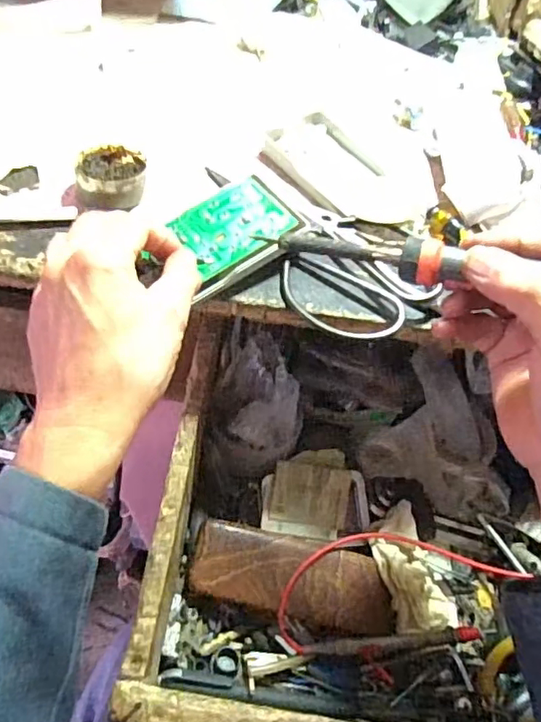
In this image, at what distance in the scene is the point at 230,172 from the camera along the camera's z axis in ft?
1.454

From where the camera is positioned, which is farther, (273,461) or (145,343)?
(273,461)

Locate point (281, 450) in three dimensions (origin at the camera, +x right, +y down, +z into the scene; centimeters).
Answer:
(0.8, 7.0, 47.5)

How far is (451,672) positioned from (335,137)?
41.7 centimetres

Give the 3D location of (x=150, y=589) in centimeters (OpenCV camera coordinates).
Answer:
(-7.5, 13.9, 36.5)

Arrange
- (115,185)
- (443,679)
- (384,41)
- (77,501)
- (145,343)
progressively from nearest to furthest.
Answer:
1. (77,501)
2. (145,343)
3. (115,185)
4. (443,679)
5. (384,41)

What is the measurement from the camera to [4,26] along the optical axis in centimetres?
54.4

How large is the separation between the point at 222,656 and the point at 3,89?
50.0 centimetres

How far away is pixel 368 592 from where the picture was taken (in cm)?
44.6

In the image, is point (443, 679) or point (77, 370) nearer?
point (77, 370)

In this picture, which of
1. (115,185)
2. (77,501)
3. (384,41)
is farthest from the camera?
(384,41)

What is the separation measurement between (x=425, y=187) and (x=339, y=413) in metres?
0.201

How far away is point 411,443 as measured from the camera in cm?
49.0

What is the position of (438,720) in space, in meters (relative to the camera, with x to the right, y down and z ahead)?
(0.114, 0.246, 0.435)

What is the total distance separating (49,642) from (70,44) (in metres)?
0.527

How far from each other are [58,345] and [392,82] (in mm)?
405

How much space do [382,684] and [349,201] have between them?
1.148 feet

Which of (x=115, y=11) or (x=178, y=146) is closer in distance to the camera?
(x=178, y=146)

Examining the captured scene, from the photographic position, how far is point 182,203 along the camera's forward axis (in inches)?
16.73

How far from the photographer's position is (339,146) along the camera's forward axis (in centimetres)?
47.0

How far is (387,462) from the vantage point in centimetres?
50.2

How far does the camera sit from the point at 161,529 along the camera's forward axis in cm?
38.5

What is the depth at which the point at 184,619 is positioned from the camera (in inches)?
17.04
